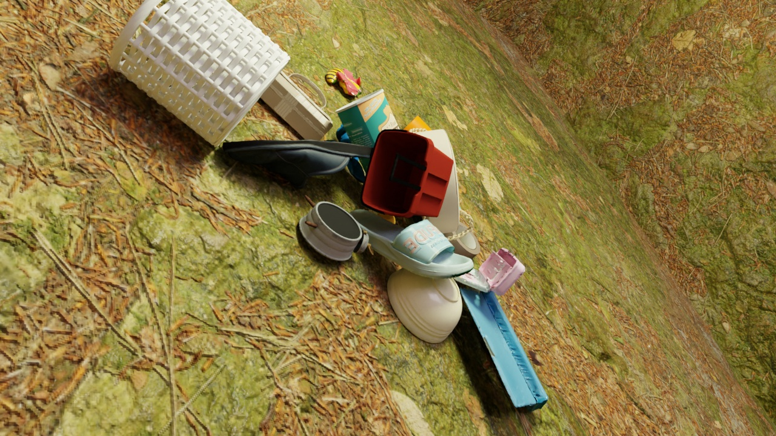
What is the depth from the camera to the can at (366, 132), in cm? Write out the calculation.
Edge pixels: (338, 108), (367, 169)
Actual span across the line of sight ≈ 12.9 cm
Apparent span = √((367 − 338)² + (169 − 108)²) = 68 px
Focal length ≈ 560 px
Depth = focal length × actual span ÷ apparent span = 560 × 12.9 ÷ 68 = 106.2 cm
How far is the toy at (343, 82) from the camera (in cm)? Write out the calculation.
Edge pixels: (327, 71), (361, 92)
Actual span across the line of sight ≈ 9.6 cm
Apparent span = √((361 − 327)² + (92 − 71)²) = 40 px
Depth = focal length × actual span ÷ apparent span = 560 × 9.6 ÷ 40 = 134.4 cm
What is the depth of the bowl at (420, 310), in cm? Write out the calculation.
Edge pixels: (389, 301), (462, 301)
Actual span across the line of sight ≈ 13.0 cm
Apparent span = 462 − 389 = 73 px
Depth = focal length × actual span ÷ apparent span = 560 × 13.0 ÷ 73 = 99.7 cm
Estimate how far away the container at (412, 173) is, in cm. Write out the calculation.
Edge pixels: (418, 134), (395, 215)
Actual span across the line of sight ≈ 14.3 cm
Apparent span = √((418 − 395)² + (215 − 134)²) = 84 px
Depth = focal length × actual span ÷ apparent span = 560 × 14.3 ÷ 84 = 95.3 cm
